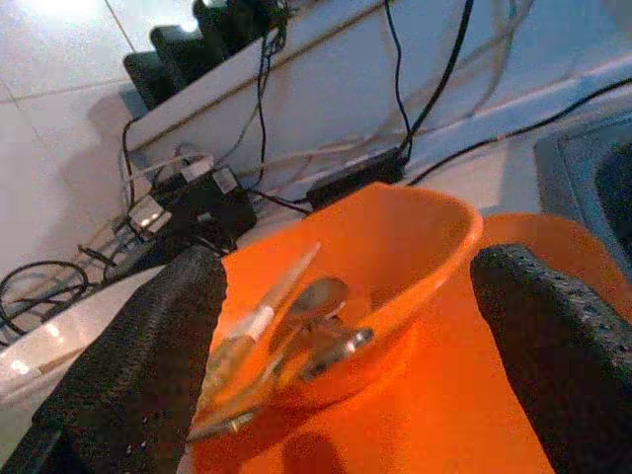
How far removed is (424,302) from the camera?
12.8cm

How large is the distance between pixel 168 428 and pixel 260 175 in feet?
1.912

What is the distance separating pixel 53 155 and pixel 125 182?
0.111 m

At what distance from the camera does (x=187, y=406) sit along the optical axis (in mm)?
78

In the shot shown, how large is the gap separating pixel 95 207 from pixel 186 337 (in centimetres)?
70.0

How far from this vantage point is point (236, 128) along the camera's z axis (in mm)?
620

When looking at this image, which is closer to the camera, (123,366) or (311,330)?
(123,366)

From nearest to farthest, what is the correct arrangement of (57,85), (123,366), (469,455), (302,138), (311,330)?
(123,366)
(469,455)
(311,330)
(302,138)
(57,85)

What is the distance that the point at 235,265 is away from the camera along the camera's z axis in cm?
29.8

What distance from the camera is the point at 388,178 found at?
0.501m

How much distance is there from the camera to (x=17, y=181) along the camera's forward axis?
59.1 cm

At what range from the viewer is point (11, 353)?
1.005 feet

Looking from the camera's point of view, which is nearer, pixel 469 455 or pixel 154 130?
pixel 469 455

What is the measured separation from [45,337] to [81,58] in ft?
1.949

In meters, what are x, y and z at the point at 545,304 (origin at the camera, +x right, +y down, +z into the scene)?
(0.041, 0.013, 0.072)

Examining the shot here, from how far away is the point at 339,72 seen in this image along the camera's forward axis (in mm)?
505

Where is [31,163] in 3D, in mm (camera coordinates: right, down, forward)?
(-441, -111, 611)

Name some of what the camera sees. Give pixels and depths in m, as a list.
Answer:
- spoon (325, 295): 0.255 m
